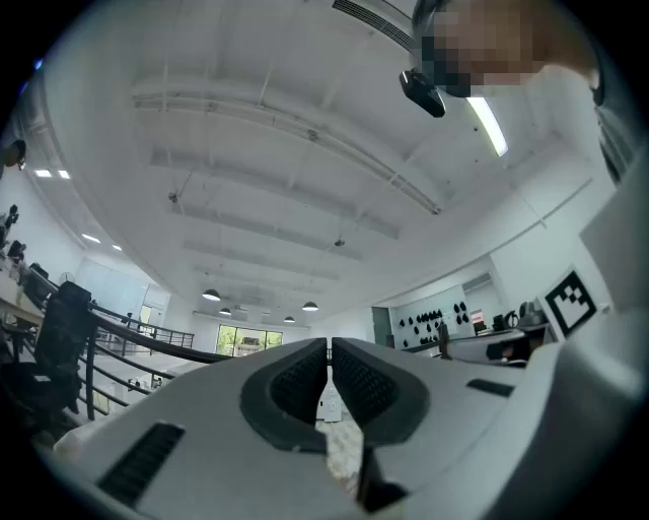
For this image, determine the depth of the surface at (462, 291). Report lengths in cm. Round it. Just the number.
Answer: 348
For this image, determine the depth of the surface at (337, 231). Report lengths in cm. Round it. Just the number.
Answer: 376
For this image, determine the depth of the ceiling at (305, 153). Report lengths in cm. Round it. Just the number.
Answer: 211
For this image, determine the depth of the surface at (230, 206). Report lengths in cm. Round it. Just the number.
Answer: 299
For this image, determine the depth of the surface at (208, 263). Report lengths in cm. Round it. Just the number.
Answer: 458
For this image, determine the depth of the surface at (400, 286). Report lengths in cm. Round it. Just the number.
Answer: 363
